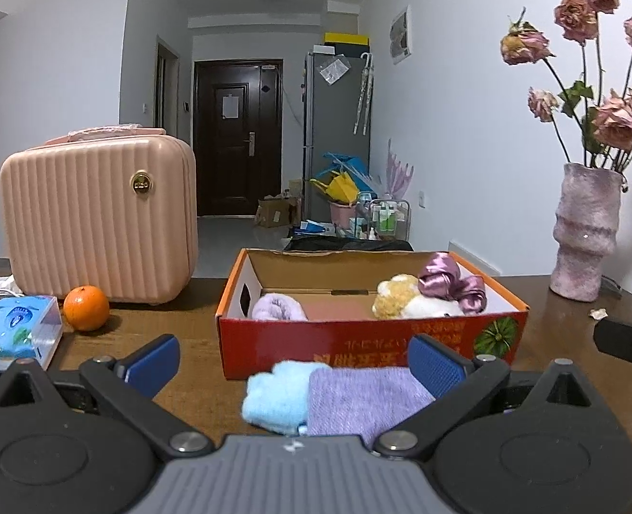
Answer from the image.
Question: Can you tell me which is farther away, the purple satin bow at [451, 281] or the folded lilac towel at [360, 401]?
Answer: the purple satin bow

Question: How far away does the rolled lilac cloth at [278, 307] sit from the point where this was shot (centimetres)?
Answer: about 37.6 cm

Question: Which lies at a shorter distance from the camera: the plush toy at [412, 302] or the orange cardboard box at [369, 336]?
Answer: the orange cardboard box

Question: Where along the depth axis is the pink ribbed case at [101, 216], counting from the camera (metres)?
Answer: about 0.410 m

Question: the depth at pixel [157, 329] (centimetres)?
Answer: about 41.4 cm

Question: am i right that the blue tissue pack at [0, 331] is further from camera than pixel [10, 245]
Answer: nope

